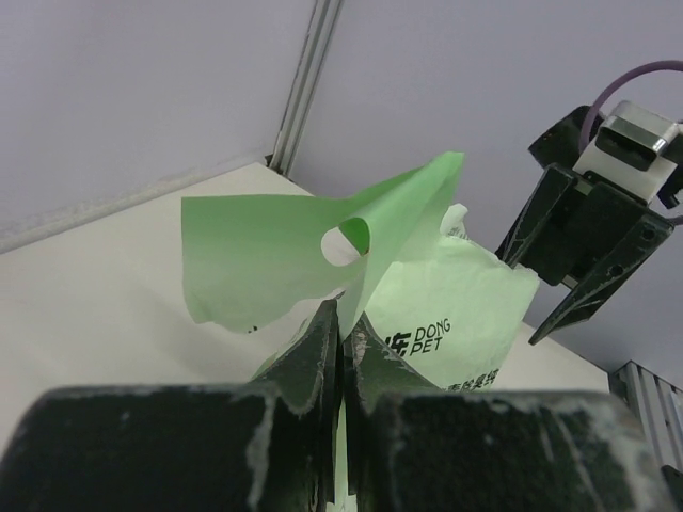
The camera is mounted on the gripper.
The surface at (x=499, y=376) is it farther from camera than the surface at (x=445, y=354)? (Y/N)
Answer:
Y
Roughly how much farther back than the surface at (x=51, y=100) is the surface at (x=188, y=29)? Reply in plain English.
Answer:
Roughly 9.3 cm farther from the camera.
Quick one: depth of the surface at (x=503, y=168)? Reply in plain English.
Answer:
Around 67.7 cm.
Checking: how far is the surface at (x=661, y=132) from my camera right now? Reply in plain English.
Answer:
It's about 27.2 cm away.
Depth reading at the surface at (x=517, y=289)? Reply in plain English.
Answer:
23.3 cm or so.
